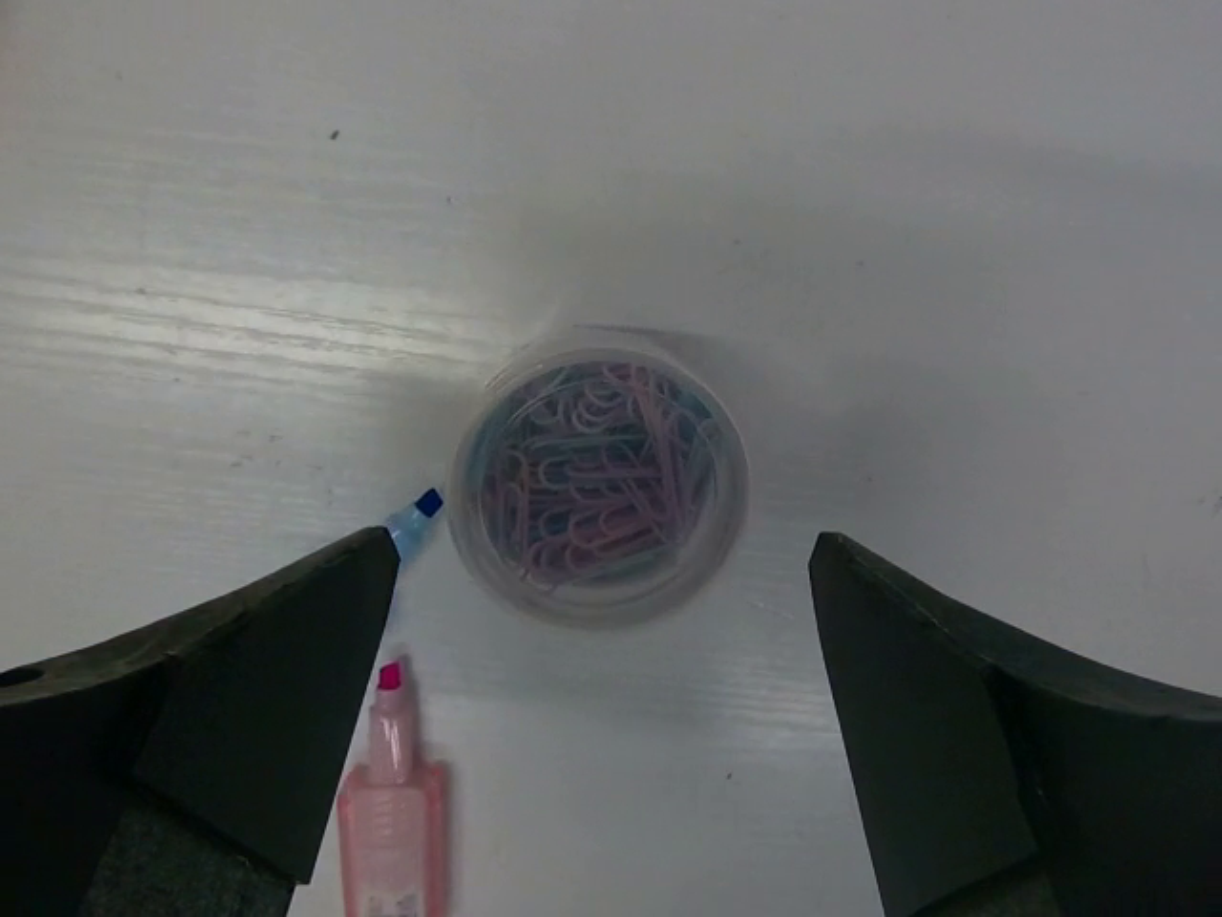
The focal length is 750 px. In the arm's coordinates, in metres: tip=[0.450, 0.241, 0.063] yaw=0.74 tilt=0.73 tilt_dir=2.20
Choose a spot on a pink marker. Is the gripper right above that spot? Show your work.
Pink marker: at (392, 797)
Going straight down, the gripper lands at: (596, 541)
Offset right in the image ≈ -0.050 m
Offset up in the image ≈ -0.074 m
Image right, in the arm's axes = (cos(yaw), sin(yaw)) = (cos(0.74), sin(0.74)) = (0.738, 0.674)
Image up, in the arm's axes = (-sin(yaw), cos(yaw)) = (-0.674, 0.738)
Move = offset right * image right + offset up * image up = -0.050 * (0.738, 0.674) + (-0.074) * (-0.674, 0.738) = (0.013, -0.088) m
Goal = tip + move = (0.450, 0.241) + (0.013, -0.088) = (0.463, 0.153) m
Distance to move = sqrt(0.013^2 + (-0.088)^2) = 0.089 m
Lined up (within 0.02 m)? 0.089 >= 0.02, so no
